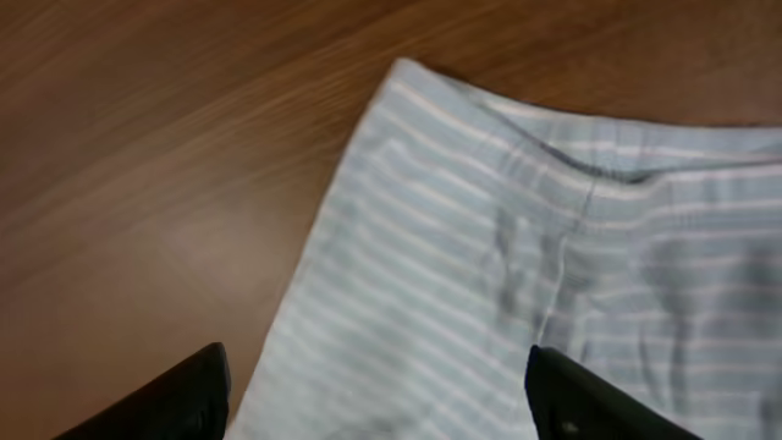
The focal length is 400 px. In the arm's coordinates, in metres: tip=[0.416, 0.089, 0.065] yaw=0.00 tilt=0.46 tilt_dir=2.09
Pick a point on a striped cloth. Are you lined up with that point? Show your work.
Striped cloth: at (528, 225)
Spot straight below the gripper: (431, 295)
Error right in the picture: about 0.039 m
Error up in the picture: about 0.031 m
Picture right, in the arm's axes = (cos(yaw), sin(yaw)) = (cos(0.00), sin(0.00)) = (1.000, 0.000)
Picture up, in the arm's axes = (-sin(yaw), cos(yaw)) = (0.000, 1.000)
Move = error right * picture right + error up * picture up = 0.039 * (1.000, 0.000) + 0.031 * (0.000, 1.000) = (0.039, 0.031) m
New position = tip + move = (0.416, 0.089) + (0.039, 0.031) = (0.455, 0.120) m
Distance to move = sqrt(0.039^2 + 0.031^2) = 0.050 m
Lined up (within 0.02 m)? 0.050 >= 0.02, so no
